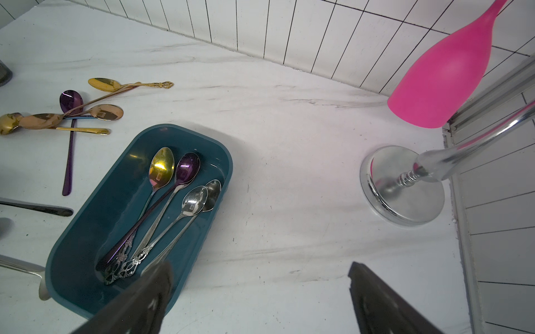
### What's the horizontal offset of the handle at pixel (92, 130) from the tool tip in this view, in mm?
left: 329

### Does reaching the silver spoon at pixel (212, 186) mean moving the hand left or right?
left

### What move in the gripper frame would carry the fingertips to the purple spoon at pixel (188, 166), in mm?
left: 124, down: 54, forward: 223

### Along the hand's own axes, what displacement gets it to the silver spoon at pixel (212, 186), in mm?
left: 81, down: 79, forward: 205

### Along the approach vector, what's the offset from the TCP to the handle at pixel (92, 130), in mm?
290

